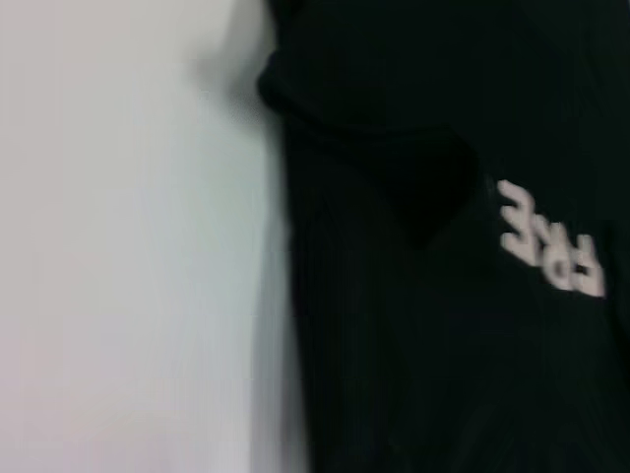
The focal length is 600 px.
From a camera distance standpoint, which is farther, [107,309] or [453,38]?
[453,38]

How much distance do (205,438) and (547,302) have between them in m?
0.243

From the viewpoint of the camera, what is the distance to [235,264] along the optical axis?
23.6 cm

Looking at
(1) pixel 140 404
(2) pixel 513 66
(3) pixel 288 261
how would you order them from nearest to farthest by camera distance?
(1) pixel 140 404 → (3) pixel 288 261 → (2) pixel 513 66

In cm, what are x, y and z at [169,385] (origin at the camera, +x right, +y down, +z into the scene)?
(-4.7, 5.0, 20.5)

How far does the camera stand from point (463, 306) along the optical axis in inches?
12.24

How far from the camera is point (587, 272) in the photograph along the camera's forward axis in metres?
0.411

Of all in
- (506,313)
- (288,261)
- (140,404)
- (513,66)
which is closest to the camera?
(140,404)

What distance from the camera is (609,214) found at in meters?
0.459

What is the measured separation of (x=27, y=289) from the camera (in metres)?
0.186

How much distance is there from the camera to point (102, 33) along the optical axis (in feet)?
0.751

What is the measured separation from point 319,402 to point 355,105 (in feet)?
0.483

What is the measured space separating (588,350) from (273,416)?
0.245 metres

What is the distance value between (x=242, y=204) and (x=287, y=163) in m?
0.036

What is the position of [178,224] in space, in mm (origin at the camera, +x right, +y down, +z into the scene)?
(-49, -6, 225)

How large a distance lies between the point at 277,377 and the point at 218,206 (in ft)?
0.234

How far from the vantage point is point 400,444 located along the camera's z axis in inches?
10.14

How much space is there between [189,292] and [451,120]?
21.2cm

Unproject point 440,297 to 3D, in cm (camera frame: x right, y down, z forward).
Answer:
(6.6, 2.9, 30.2)

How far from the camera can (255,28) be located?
0.927ft

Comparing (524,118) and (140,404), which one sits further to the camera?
(524,118)

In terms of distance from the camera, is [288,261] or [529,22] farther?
[529,22]

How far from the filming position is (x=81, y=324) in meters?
0.193
